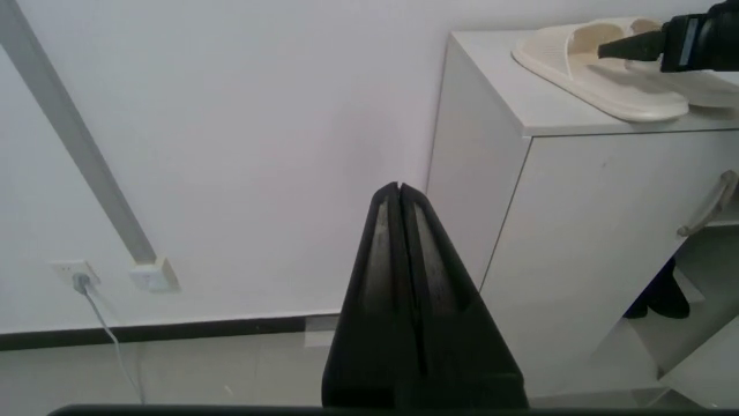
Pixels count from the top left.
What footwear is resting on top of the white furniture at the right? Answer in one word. Slippers
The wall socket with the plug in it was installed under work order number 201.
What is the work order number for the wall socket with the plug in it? Work order 201
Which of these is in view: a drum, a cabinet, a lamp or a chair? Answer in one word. Cabinet
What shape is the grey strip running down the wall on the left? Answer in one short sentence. It is long, straight and narrow.
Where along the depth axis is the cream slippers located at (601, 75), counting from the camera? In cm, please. 31.9 centimetres
